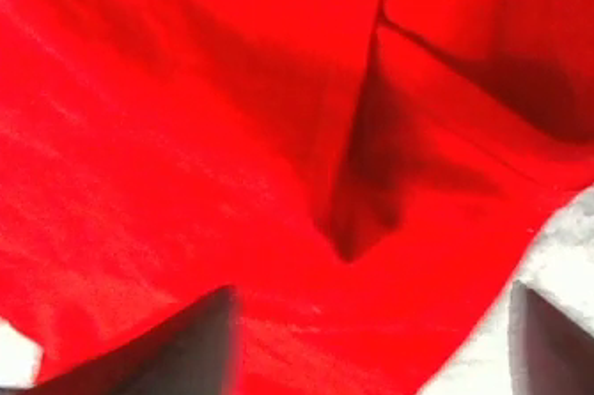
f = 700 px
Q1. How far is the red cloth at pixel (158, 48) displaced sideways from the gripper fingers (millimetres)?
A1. 58 mm to the left

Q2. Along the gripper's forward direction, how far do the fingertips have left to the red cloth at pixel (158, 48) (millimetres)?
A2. 67 mm

